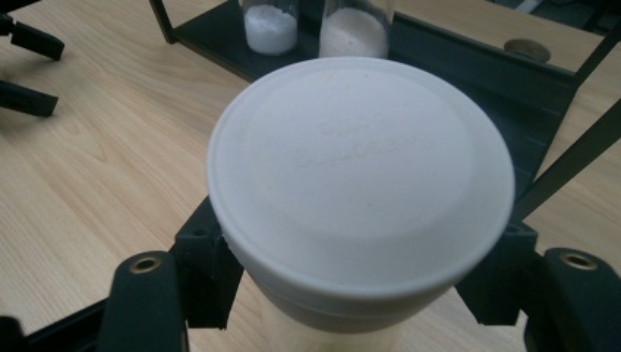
(1) Say whether the spot at (317, 55) is located less than 30 in from the camera that shot this. Write 1 for yes and 0 for no.
Solution: 1
(2) Tell me if the spot at (142, 30) is beyond 10 in from the camera. Write 1 for yes and 0 for no.
Solution: 1
(3) What's the z-distance of the spot at (274, 40) from the camera? Report lengths in inches. Round it. Digits only.
Solution: 12
(4) Where along the depth axis is the spot at (542, 37), counting from the camera? Report lengths in inches. Round it. Digits only.
Solution: 14
(5) What's the range from the camera to the spot at (218, 294)? Report lengths in inches. Round it. Digits only.
Solution: 3
(6) What's the distance from my viewpoint to the spot at (544, 74)? Report lengths in inches. Round it. Digits only.
Solution: 12
(7) What distance is there between the spot at (218, 294) and the spot at (544, 74)? Report lengths in inches. Round it. Digits only.
Solution: 14
